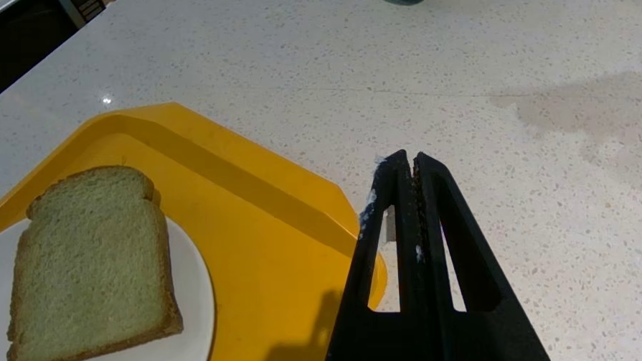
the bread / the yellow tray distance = 12.1 cm
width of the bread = 11.2 cm
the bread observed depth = 32.8 cm
